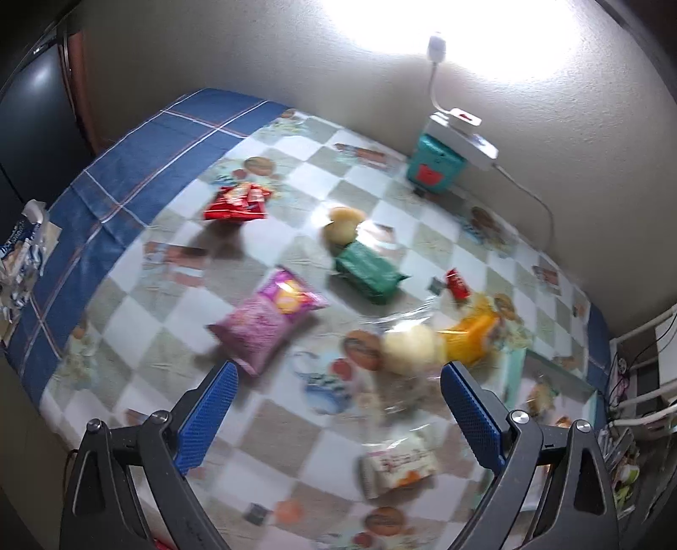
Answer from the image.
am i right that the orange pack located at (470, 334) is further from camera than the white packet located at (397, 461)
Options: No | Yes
Yes
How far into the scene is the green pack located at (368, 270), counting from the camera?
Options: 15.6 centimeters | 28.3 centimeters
28.3 centimeters
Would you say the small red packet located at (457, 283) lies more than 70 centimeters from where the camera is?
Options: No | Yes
No
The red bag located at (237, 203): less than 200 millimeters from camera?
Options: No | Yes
No
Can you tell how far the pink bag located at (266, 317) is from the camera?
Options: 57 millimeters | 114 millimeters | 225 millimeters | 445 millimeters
225 millimeters
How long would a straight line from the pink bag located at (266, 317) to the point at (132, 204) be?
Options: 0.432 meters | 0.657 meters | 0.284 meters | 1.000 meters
0.284 meters
